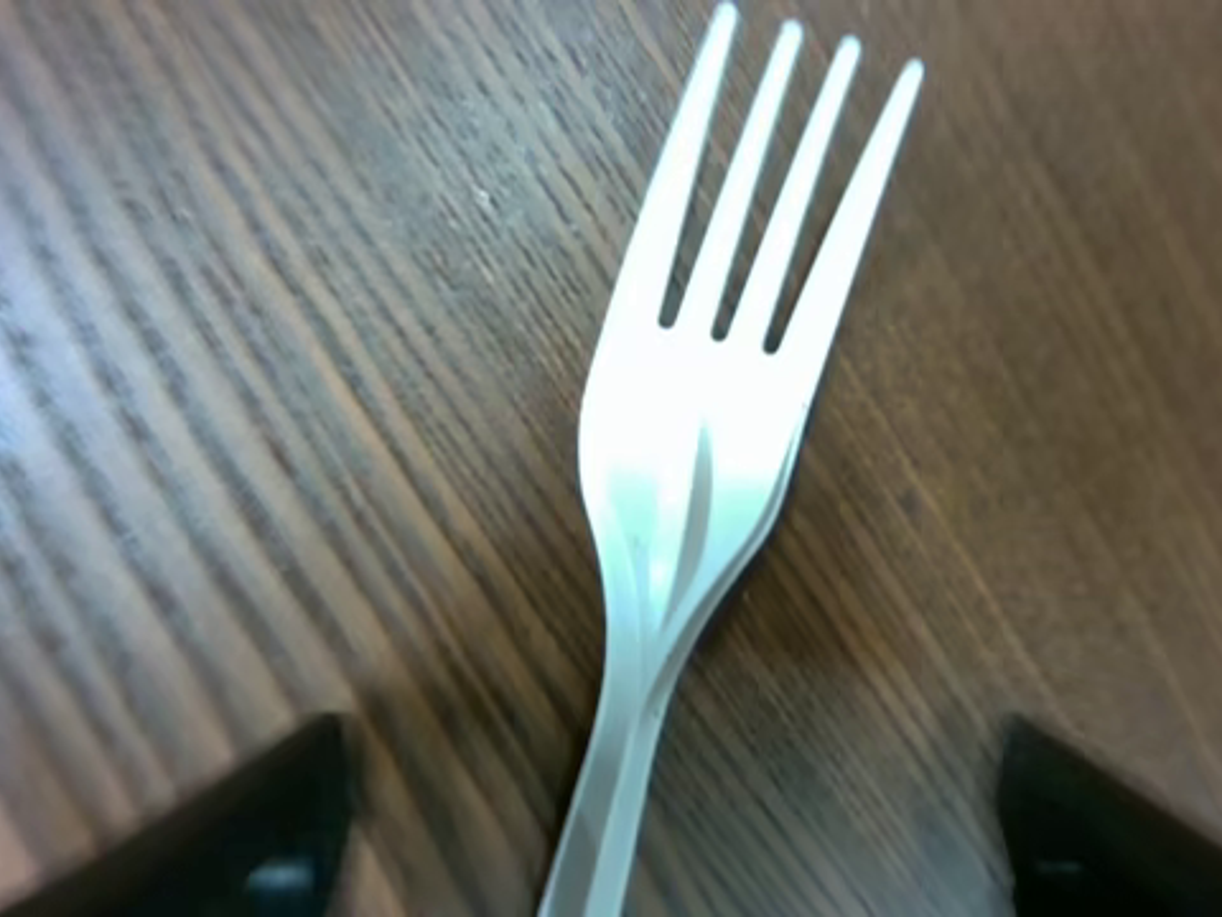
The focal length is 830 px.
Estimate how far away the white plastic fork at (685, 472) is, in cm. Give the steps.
Real span: about 2.7 cm
Endpoints: (577, 437), (781, 504)
Apparent span = sqrt((781 - 577)^2 + (504 - 437)^2) = 215 px
Depth = focal length * real span / apparent span = 830 * 2.7 / 215 = 10.4 cm
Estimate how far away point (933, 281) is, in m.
0.11
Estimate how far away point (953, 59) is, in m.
0.10
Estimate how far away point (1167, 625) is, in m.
0.12
